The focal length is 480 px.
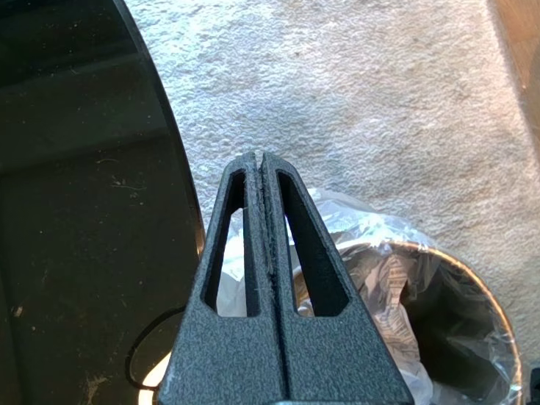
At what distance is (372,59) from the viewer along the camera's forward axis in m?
0.696

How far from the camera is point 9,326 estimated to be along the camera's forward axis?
0.245 m

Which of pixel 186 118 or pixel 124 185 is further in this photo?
pixel 186 118

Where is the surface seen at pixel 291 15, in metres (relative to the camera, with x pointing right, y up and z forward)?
(0.029, 0.270, 0.701)

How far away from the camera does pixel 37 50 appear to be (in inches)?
10.15

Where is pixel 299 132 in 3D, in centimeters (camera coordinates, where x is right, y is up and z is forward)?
(3.9, 9.7, 68.3)

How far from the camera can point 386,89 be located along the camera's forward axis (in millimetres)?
692

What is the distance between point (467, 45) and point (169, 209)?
0.601 meters

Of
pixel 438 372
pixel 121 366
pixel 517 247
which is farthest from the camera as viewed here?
pixel 517 247

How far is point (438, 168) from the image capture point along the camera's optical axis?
68.1 centimetres

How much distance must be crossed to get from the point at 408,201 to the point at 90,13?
515 mm

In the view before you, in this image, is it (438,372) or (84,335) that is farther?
(438,372)

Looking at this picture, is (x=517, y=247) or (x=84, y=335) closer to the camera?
(x=84, y=335)

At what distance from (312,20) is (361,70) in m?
0.102

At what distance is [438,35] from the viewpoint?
70.1cm

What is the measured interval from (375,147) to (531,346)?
0.325m

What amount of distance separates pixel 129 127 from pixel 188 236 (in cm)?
6.7

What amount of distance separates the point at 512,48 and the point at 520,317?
36.6cm

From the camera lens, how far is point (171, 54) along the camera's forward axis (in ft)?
2.266

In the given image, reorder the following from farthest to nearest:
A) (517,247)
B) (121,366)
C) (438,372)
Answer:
(517,247) > (438,372) > (121,366)

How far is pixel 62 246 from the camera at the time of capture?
0.815ft

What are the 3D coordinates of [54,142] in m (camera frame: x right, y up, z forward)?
(-0.119, 0.033, 0.253)

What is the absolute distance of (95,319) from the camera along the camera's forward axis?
244 millimetres
